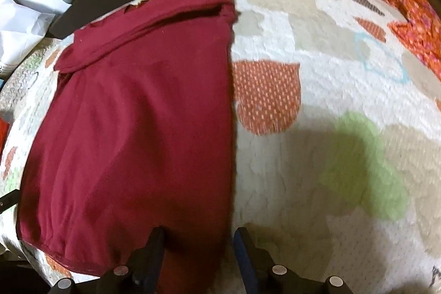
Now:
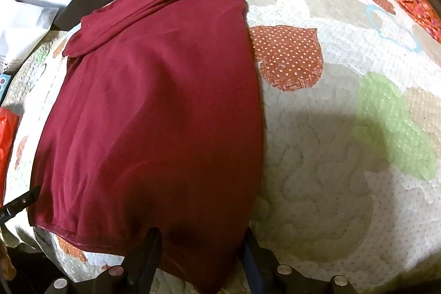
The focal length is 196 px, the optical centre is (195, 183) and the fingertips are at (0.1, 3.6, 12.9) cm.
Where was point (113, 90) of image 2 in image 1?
[99, 118]
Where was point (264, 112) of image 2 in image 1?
[236, 157]
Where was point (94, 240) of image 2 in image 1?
[81, 265]
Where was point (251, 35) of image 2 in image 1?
[232, 71]
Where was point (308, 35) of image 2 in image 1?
[290, 72]
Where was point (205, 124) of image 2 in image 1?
[179, 167]
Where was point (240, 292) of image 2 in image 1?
out of view
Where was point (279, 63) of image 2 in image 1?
[256, 105]
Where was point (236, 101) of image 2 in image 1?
[209, 145]
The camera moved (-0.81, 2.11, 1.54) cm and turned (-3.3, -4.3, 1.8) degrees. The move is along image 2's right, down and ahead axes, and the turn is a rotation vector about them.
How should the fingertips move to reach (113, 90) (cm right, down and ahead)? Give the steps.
Same point in image 1: (99, 118)
Lens distortion: too large to triangulate
Depth ≈ 18.9 cm
Right of the camera ≈ -9.3 cm
Down from the camera ≈ -10.4 cm
Offset = (right, down, depth) − fingertips = (-9.3, -10.4, 18.9) − (0.1, 3.6, 12.9) = (-9.4, -14.0, 6.0) cm
Between the fingers? no
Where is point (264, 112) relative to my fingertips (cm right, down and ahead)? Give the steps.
Same point in image 1: (236, 157)
Lens distortion: too large to triangulate
Depth ≈ 12.7 cm
Right of the camera ≈ 4.9 cm
Down from the camera ≈ -5.0 cm
Offset = (right, down, depth) − fingertips = (4.9, -5.0, 12.7) − (0.1, 3.6, 12.9) = (4.8, -8.6, -0.2) cm
Between the fingers? no
